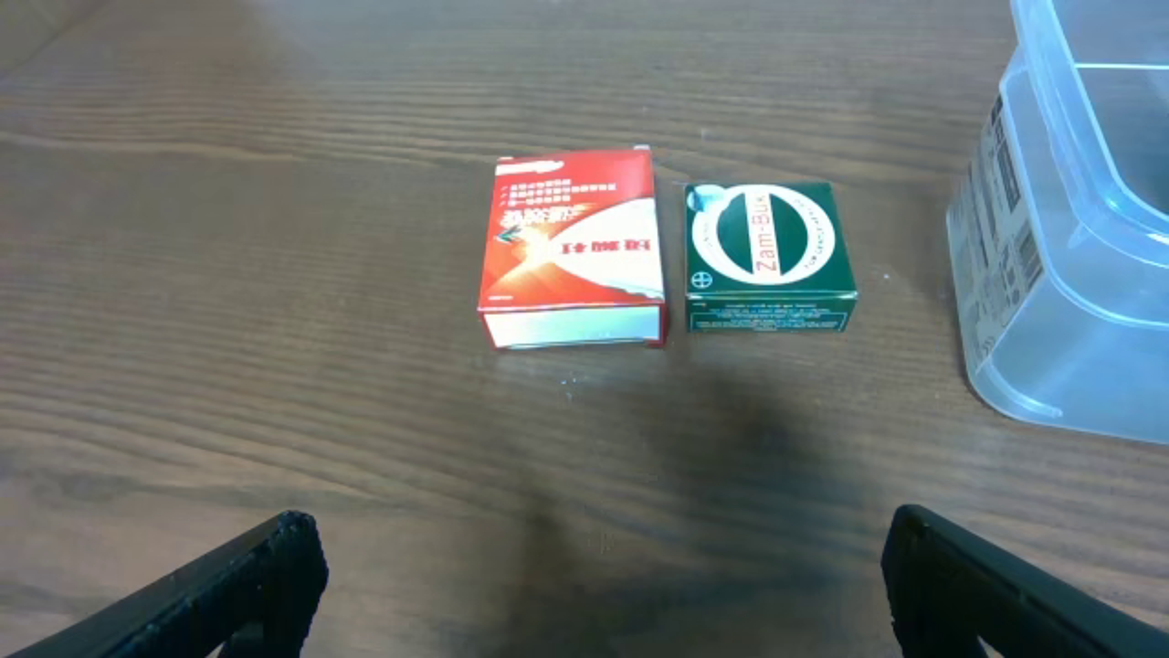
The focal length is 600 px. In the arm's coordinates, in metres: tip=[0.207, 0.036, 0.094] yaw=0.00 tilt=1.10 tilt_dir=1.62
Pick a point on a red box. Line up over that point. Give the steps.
Red box: pixel (574, 291)
Going straight down, the gripper lands at: (613, 647)
Offset right in the image ≈ -0.011 m
Offset up in the image ≈ 0.117 m
Image right, in the arm's axes = (cos(yaw), sin(yaw)) = (cos(0.00), sin(0.00)) = (1.000, 0.000)
Image up, in the arm's axes = (-sin(yaw), cos(yaw)) = (0.000, 1.000)
Move = offset right · image right + offset up · image up = -0.011 · (1.000, 0.000) + 0.117 · (0.000, 1.000) = (-0.011, 0.117) m
Goal = tip + move = (0.207, 0.036) + (-0.011, 0.117) = (0.196, 0.153) m
Distance to move = √((-0.011)² + 0.117²) = 0.118 m
Already lined up (within 0.02 m)? 0.118 ≥ 0.02, so no
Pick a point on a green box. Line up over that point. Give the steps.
Green box: pixel (769, 271)
Going straight down, the gripper lands at: (613, 647)
Offset right in the image ≈ 0.063 m
Offset up in the image ≈ 0.124 m
Image right, in the arm's axes = (cos(yaw), sin(yaw)) = (cos(0.00), sin(0.00)) = (1.000, 0.000)
Image up, in the arm's axes = (-sin(yaw), cos(yaw)) = (0.000, 1.000)
Move = offset right · image right + offset up · image up = 0.063 · (1.000, 0.000) + 0.124 · (0.000, 1.000) = (0.063, 0.124) m
Goal = tip + move = (0.207, 0.036) + (0.063, 0.124) = (0.270, 0.160) m
Distance to move = √(0.063² + 0.124²) = 0.139 m
Already lined up (within 0.02 m)? 0.139 ≥ 0.02, so no
